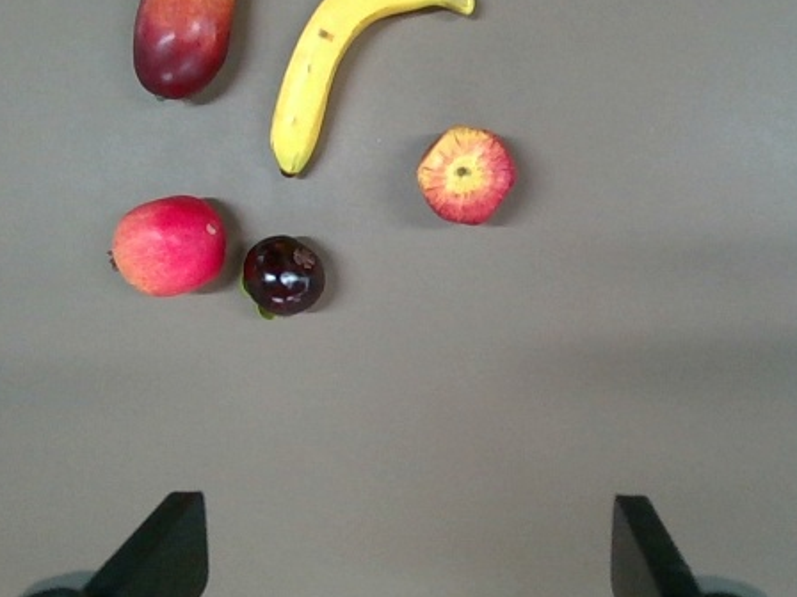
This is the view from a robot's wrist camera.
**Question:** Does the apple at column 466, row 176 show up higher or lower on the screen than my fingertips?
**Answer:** higher

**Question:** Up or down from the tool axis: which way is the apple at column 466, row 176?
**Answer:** up

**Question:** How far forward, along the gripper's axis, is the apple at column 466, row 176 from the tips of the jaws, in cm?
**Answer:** approx. 32.1cm

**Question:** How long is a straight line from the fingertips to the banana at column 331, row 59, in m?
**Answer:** approx. 0.408m

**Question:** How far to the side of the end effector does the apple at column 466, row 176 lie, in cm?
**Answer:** right 2.0cm

